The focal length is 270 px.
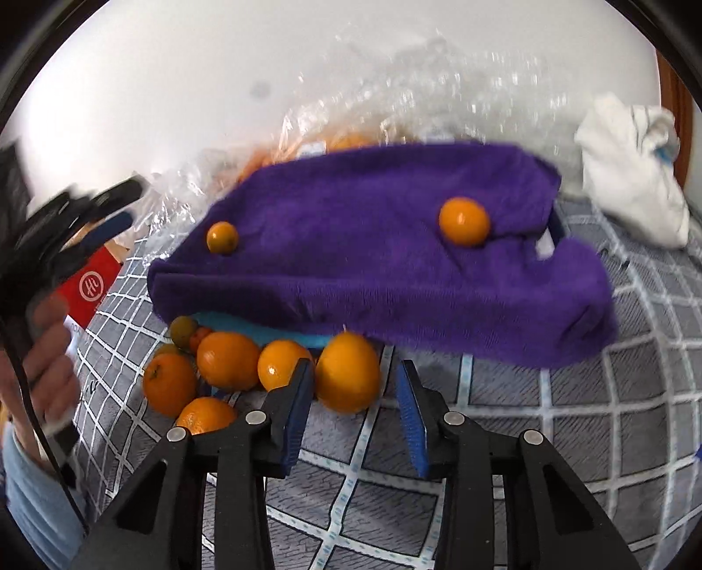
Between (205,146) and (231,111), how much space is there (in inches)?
4.75

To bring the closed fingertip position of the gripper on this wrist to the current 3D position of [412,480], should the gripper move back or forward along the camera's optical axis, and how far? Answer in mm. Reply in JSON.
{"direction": "back", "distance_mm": 29}

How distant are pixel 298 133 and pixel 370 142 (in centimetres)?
13.0

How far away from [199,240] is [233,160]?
0.209 meters

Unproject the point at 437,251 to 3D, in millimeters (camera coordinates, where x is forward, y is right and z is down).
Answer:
(175, 55, -32)

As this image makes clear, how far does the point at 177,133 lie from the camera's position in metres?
0.436

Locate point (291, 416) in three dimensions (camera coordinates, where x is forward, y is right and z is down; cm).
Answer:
(8.0, -2.0, 3.7)

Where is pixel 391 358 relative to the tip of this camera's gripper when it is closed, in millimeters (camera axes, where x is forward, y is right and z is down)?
(17, 18, -5)

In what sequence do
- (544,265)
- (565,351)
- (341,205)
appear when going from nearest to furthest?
(565,351) → (544,265) → (341,205)

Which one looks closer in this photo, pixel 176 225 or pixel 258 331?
pixel 258 331

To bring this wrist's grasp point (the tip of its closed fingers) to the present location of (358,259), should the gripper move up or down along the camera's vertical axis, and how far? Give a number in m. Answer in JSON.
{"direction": "up", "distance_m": 0.065}

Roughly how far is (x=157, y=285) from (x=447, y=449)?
0.836 ft

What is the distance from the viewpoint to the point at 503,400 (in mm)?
113

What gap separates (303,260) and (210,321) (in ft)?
0.304

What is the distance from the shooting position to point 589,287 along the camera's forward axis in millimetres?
94

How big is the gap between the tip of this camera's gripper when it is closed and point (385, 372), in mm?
19

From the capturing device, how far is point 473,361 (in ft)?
0.430

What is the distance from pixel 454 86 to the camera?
259 millimetres

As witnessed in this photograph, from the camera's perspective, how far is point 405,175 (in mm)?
258

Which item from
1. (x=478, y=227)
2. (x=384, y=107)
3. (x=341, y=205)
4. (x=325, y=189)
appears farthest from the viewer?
(x=384, y=107)

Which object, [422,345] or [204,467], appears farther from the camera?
[422,345]

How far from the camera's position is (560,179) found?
19.3 centimetres

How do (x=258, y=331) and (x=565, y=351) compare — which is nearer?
(x=565, y=351)

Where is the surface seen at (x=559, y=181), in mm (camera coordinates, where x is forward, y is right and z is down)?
(194, 201, -117)

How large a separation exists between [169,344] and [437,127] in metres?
0.357

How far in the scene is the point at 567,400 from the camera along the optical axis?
10.0cm

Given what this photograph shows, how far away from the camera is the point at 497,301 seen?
0.360 feet
